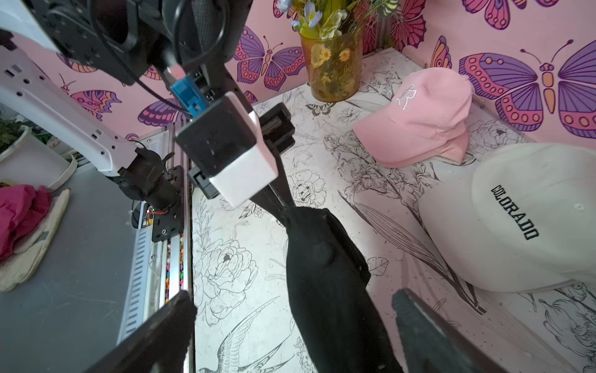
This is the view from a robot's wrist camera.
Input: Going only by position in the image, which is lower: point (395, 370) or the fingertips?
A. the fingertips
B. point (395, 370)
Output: B.
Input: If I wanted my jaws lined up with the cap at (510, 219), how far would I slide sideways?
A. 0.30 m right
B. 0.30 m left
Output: A.
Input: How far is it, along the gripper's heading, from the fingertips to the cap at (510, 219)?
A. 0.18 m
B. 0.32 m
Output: A.
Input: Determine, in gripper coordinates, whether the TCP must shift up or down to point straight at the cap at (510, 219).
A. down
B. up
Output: A.
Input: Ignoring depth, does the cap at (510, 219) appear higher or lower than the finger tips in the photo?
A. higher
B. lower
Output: A.
